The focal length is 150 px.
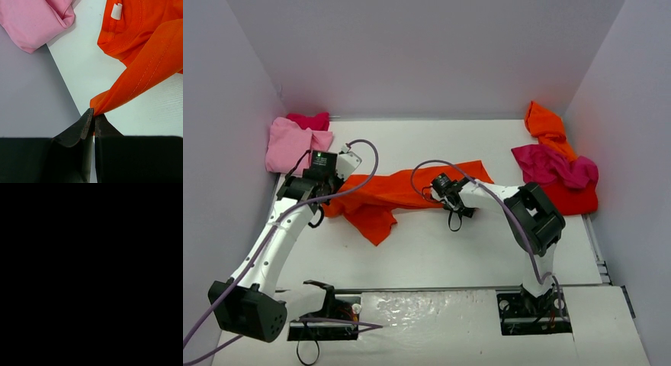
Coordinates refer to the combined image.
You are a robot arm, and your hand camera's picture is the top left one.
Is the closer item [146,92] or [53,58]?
[146,92]

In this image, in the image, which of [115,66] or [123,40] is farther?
[115,66]

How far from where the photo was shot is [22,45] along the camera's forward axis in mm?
409

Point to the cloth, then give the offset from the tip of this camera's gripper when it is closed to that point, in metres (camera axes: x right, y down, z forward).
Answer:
(106,100), offset (0.009, -0.011, -0.018)

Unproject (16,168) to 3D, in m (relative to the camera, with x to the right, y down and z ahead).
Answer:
(-0.015, 0.016, 0.031)

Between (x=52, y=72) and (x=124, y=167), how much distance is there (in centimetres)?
45.5

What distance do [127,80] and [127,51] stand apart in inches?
6.77

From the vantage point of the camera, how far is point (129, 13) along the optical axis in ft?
0.902

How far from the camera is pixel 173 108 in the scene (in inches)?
11.25

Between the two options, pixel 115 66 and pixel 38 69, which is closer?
pixel 115 66

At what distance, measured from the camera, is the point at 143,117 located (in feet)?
1.084

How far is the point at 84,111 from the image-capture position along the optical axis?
0.441 meters

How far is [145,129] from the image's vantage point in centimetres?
33.8

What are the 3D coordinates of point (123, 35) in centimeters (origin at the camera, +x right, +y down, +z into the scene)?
(6.0, -10.6, 27.9)

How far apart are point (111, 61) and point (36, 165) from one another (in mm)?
323

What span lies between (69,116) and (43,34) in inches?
9.41

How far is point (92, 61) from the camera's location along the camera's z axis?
369 millimetres

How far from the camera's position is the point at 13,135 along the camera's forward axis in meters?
0.340
